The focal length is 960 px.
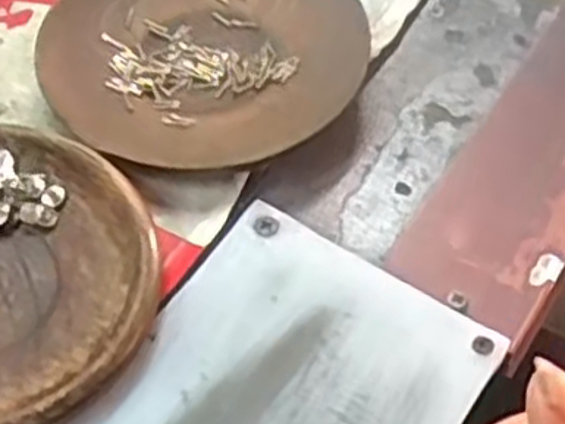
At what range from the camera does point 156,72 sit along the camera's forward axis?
1.168 feet

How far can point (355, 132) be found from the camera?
352 mm

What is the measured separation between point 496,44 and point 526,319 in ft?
0.396

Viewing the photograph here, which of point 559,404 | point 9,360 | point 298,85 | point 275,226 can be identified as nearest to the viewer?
point 559,404

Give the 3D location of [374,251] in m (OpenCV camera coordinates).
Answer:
(0.030, 0.013, 0.319)

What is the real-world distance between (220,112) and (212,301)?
7.9 cm

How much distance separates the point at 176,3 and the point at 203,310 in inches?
5.44

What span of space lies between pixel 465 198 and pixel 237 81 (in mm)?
93

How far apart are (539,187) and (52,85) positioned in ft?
0.566

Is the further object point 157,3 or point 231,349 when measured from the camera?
point 157,3

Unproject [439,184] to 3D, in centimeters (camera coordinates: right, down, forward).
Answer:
(5.4, -0.9, 33.6)

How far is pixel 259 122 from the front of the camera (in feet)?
1.108

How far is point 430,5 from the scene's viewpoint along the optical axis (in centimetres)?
38.7

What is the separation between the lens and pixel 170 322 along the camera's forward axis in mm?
292

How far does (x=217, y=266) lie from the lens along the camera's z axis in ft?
1.006

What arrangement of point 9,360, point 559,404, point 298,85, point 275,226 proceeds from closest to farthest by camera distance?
1. point 559,404
2. point 9,360
3. point 275,226
4. point 298,85

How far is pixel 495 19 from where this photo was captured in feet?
1.263

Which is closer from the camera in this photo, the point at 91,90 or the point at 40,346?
the point at 40,346

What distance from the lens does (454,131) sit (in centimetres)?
35.2

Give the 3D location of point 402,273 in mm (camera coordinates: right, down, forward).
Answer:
(39, 20, 313)

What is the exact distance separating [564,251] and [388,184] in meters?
0.062

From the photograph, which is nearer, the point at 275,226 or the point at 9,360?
the point at 9,360

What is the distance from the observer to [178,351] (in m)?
0.287
